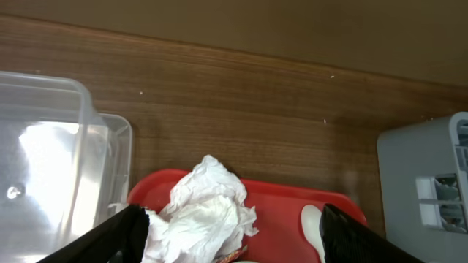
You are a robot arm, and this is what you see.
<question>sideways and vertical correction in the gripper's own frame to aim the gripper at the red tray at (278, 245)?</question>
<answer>5.6 cm to the right, then 18.4 cm down.</answer>
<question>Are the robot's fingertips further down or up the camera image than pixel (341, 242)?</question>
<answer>Up.</answer>
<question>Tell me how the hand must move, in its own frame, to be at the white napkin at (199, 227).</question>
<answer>3.6 cm to the left, then 12.3 cm down, then 10.5 cm forward.</answer>
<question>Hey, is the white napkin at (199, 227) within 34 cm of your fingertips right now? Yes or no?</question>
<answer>Yes.</answer>
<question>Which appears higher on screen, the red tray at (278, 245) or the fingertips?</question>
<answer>The fingertips.</answer>
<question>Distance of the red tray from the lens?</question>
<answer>29.5 cm.</answer>
